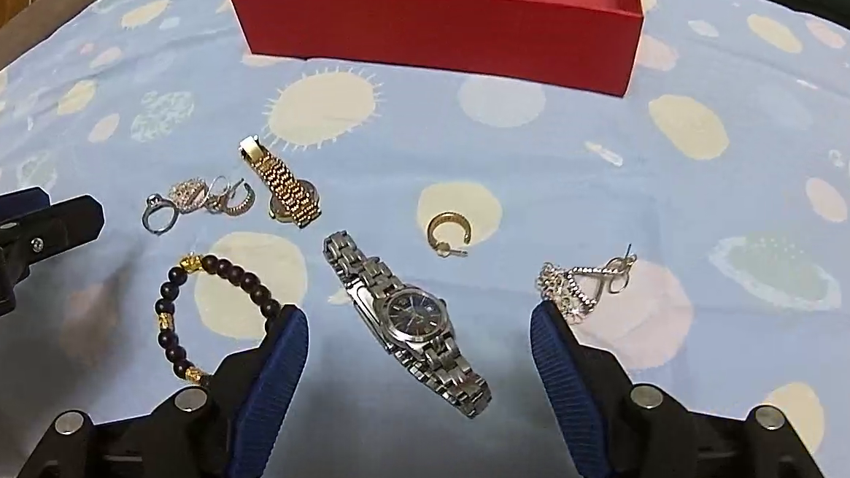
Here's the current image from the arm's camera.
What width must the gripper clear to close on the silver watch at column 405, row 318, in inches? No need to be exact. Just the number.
1
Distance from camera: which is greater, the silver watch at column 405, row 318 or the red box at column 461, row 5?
red box
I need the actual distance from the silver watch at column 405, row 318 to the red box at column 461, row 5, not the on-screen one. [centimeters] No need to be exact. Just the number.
15
